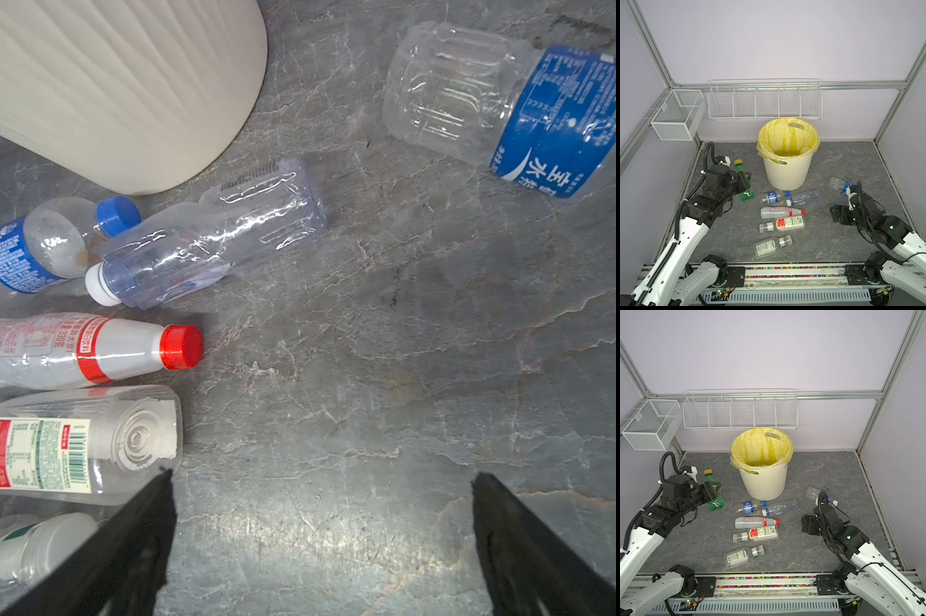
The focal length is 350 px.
What lateral offset separates the blue-label bottle at (544, 112) from the gripper's fingertips, in cm? Tell me briefly. Approximately 11.1 cm to the right.
How far ahead, along the approach direction, is the blue-label bottle at (544, 112) from the gripper fingers, in cm? Tell me briefly. 12.7 cm in the pointing direction.
